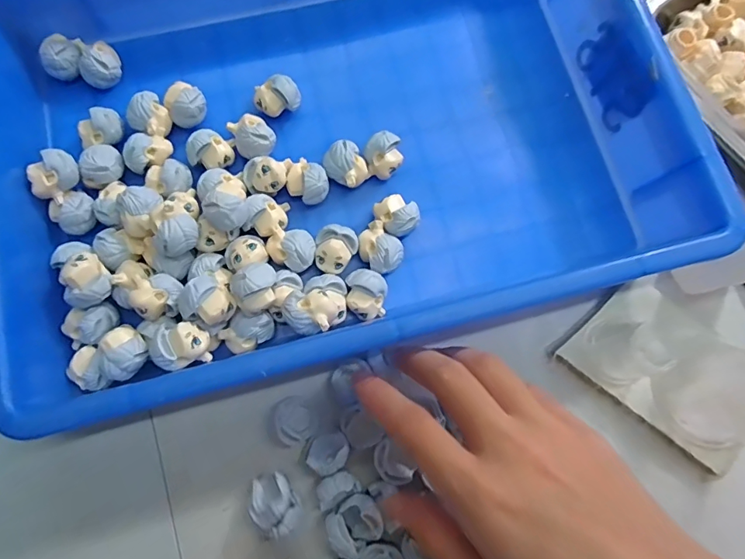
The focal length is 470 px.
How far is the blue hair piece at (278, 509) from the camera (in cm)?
24.0
